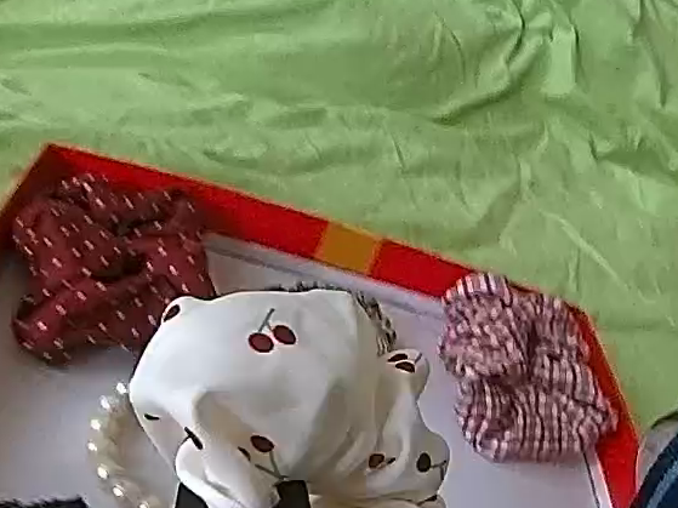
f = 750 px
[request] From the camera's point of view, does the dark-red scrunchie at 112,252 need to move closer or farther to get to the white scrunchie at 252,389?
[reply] closer
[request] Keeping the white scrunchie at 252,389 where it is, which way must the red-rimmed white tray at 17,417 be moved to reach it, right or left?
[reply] right
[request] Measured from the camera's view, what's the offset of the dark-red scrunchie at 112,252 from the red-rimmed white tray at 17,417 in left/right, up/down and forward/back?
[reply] right 2.7 centimetres; up 5.5 centimetres; forward 2.5 centimetres
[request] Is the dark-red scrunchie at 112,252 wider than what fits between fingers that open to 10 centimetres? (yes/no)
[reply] no
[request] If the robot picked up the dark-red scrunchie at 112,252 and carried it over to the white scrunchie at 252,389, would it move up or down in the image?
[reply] down
